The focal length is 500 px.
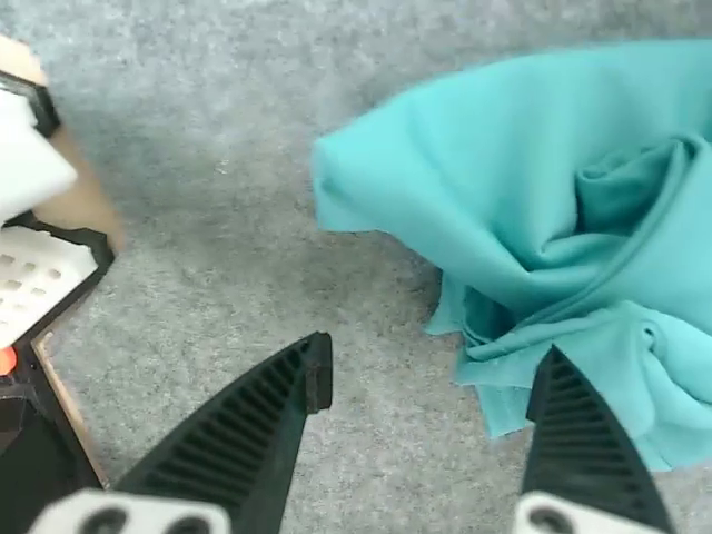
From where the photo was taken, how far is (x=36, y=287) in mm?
178

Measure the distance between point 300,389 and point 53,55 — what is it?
13.5cm

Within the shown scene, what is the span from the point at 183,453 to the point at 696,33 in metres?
0.186

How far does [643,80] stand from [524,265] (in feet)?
0.208

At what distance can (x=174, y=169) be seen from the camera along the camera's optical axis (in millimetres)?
175

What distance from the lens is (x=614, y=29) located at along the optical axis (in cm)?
15.7

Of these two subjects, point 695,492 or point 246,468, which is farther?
point 695,492

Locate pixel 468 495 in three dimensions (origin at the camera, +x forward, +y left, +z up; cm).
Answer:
(24.8, -5.0, -11.2)

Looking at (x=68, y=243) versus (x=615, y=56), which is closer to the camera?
(x=615, y=56)

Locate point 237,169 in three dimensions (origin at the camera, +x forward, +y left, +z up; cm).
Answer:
(17.5, 4.5, 3.4)

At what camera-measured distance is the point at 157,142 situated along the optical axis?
6.73 inches

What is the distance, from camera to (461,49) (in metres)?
0.159

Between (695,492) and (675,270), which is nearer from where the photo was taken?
(675,270)

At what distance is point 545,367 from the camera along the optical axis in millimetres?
113

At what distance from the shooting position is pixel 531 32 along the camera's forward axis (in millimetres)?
157

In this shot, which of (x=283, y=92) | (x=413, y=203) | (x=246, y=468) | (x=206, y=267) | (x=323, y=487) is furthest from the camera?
(x=323, y=487)

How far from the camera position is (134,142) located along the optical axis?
0.171 meters

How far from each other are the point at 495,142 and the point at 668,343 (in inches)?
3.19

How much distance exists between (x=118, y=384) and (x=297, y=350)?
5.25 inches

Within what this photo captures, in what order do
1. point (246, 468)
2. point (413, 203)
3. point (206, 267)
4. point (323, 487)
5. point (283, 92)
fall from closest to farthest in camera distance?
point (246, 468) → point (413, 203) → point (283, 92) → point (206, 267) → point (323, 487)

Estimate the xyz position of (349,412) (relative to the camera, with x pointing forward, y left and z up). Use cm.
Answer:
(22.4, 0.8, -6.5)

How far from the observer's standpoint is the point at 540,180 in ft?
0.487

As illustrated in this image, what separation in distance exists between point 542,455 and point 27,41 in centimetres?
18.5
